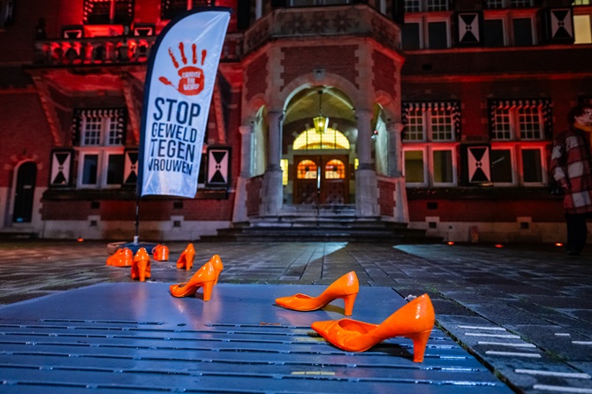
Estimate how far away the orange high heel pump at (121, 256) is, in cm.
401.6
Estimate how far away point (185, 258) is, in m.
3.63
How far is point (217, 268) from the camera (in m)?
2.22
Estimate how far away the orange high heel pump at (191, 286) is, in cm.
208.8
